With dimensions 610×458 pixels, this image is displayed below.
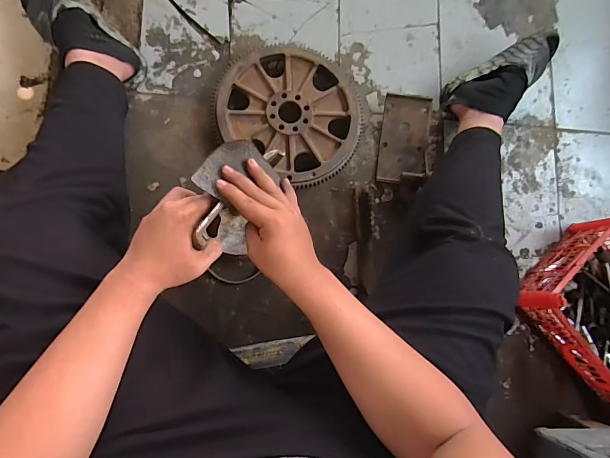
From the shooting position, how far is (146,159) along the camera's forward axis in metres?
0.790

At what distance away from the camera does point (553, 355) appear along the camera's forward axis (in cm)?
83.5

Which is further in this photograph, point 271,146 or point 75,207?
point 271,146

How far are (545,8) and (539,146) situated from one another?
0.344 m

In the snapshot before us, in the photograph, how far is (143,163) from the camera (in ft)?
2.581

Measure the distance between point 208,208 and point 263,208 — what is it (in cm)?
6.9

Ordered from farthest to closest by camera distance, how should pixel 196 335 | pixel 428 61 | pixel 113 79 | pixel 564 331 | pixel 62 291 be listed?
pixel 428 61 > pixel 564 331 > pixel 113 79 > pixel 196 335 > pixel 62 291

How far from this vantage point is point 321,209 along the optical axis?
84.5cm

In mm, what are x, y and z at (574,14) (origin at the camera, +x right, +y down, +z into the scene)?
(657, -522, 943)

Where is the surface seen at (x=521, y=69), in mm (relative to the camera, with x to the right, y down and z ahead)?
(450, -332, 804)

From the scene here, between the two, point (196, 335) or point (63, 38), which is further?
point (63, 38)

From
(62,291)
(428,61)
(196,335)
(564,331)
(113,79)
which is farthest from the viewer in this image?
(428,61)

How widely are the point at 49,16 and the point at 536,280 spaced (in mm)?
1103

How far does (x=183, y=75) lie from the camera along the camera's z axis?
82.0 cm

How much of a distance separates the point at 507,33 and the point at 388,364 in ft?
2.883

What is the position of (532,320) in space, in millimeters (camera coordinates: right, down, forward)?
(492, 199, 839)

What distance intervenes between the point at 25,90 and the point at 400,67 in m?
0.792

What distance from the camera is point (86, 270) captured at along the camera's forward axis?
1.650ft

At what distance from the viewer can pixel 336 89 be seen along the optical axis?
32.63 inches

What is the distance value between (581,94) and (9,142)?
1.266 metres

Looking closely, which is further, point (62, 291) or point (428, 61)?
point (428, 61)

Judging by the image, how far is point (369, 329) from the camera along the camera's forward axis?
448 millimetres

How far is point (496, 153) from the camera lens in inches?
30.38
